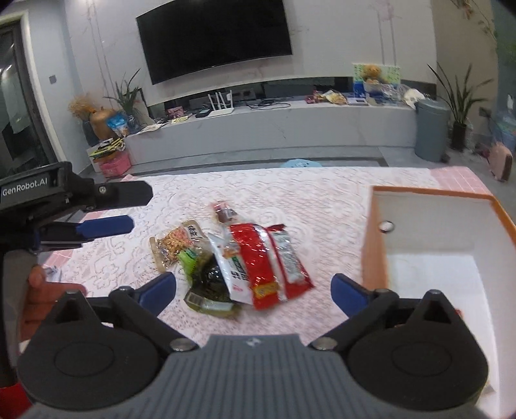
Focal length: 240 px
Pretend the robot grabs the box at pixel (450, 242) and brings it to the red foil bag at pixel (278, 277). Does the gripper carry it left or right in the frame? left
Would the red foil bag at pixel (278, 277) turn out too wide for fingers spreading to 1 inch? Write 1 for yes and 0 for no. 1
